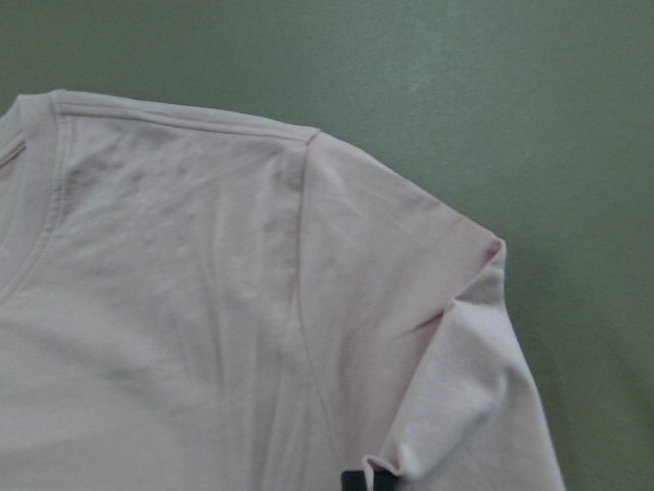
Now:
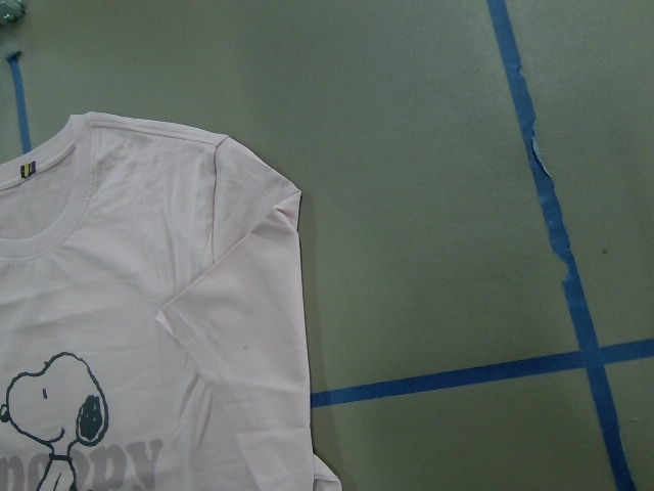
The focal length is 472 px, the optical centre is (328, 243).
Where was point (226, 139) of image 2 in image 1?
[318, 134]
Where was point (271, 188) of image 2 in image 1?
[406, 214]
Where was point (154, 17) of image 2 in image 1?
out of view
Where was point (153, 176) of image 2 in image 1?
[178, 195]
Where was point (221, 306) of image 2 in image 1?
[320, 426]
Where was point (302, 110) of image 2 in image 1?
[455, 90]
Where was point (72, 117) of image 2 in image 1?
[21, 98]
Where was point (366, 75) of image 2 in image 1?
[561, 38]
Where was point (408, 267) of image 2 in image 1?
out of view
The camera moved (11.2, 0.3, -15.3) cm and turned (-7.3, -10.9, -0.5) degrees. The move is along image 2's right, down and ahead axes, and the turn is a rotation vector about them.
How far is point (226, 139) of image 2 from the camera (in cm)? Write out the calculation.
In image 1: (318, 134)
Lens distortion: small
With the camera's turn undone = (318, 134) rotated by (7.3, 10.9, 0.5) degrees = (411, 66)
Shift in x = 411 - 226 = 185 px
Pixels from centre = 411 - 328 = 83 px
Depth = (focal length × move right - pixels from centre × move ahead) / shift = (472 × 11.2 - 83 × (-15.3)) / 185 = (5286.4 - (-1269.9)) / 185 = 6556.3 / 185 = 35.4 cm
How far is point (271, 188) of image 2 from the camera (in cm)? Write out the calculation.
In image 1: (406, 214)
Lens distortion: small
With the camera's turn undone = (406, 214) rotated by (7.3, 10.9, 0.5) degrees = (505, 151)
Shift in x = 505 - 271 = 234 px
Pixels from centre = 505 - 328 = 177 px
Depth = (focal length × move right - pixels from centre × move ahead) / shift = (472 × 11.2 - 177 × (-15.3)) / 234 = (5286.4 - (-2708.1)) / 234 = 7994.5 / 234 = 34.2 cm
